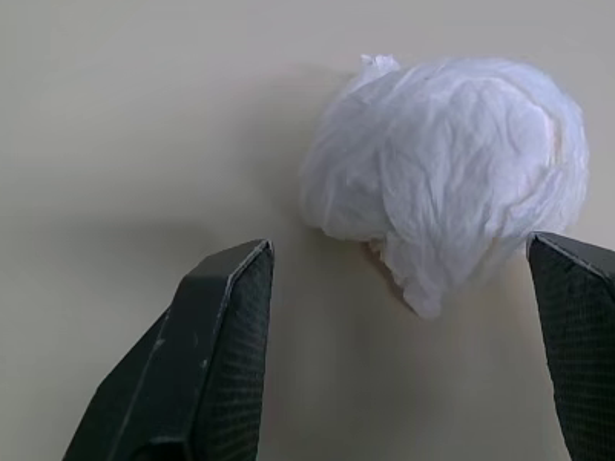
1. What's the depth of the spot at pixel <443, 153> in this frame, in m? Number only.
0.094
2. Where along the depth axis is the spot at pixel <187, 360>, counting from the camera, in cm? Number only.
6.6
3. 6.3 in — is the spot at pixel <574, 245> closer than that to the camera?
yes
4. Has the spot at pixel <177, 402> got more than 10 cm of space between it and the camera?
no
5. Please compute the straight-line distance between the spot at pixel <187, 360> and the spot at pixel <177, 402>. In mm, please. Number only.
5
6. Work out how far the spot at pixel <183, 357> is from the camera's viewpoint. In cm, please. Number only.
6.7
